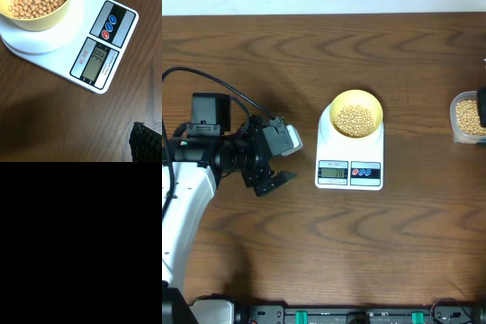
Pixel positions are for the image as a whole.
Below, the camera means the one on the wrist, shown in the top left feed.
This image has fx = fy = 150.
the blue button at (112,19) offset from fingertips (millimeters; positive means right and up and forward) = (+79, +59, +183)
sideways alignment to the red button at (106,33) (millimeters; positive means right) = +68
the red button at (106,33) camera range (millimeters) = 230
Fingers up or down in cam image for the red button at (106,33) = up
